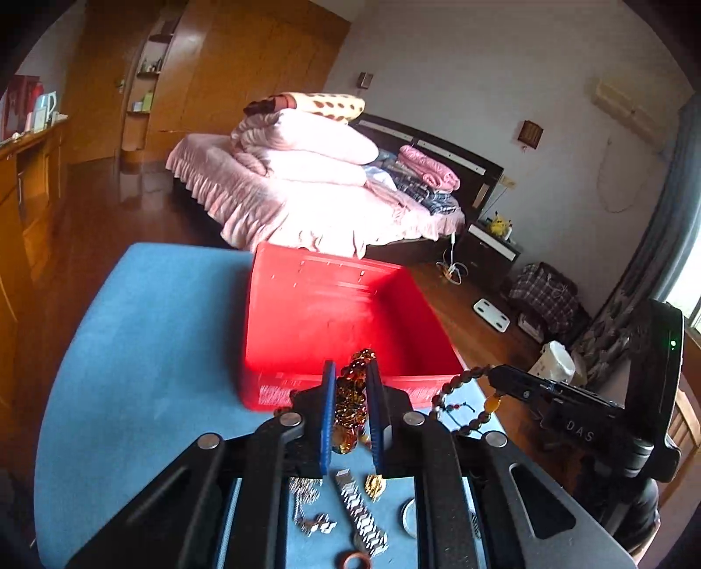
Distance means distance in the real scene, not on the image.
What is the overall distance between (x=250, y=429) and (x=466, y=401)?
290 millimetres

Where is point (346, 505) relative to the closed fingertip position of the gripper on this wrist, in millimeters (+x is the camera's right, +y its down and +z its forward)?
(-4, 148, 55)

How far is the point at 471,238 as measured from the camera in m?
2.02

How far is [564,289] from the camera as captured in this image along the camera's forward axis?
1662mm

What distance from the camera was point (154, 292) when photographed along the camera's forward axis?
11.67 inches

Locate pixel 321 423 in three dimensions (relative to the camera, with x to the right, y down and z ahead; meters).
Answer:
(-0.009, 0.038, 0.075)

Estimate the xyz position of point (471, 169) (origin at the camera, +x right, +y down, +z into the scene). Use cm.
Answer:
(112.7, -120.6, 212.6)

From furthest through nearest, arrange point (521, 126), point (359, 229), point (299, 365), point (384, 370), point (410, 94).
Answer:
point (410, 94) > point (521, 126) > point (359, 229) > point (384, 370) > point (299, 365)

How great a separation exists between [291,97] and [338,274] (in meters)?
0.92

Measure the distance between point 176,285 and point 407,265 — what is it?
170.4cm

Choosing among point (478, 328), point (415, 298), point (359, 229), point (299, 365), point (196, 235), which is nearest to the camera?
point (299, 365)

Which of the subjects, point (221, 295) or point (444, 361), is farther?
point (221, 295)

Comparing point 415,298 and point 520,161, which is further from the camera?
point 520,161

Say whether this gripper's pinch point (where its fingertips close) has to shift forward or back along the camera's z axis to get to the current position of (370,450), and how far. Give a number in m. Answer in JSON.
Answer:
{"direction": "forward", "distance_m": 0.113}

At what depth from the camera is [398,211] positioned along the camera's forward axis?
140.2 cm

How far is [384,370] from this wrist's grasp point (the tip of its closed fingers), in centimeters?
22.3

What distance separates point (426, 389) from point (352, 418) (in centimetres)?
18.5

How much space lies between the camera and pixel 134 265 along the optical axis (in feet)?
1.04

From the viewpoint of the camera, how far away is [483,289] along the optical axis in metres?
2.05

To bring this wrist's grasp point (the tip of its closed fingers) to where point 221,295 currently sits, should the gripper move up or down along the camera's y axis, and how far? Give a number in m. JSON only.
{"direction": "up", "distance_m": 0.039}

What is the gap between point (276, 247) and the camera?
1.217 feet

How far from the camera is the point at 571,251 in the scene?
174.9 cm

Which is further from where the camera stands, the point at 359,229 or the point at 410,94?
the point at 410,94

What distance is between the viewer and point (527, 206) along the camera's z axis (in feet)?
6.33

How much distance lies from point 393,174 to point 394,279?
1.62m

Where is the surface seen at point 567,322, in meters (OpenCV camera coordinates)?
(1.769, 0.199, 1.666)

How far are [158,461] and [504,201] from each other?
8.762 feet
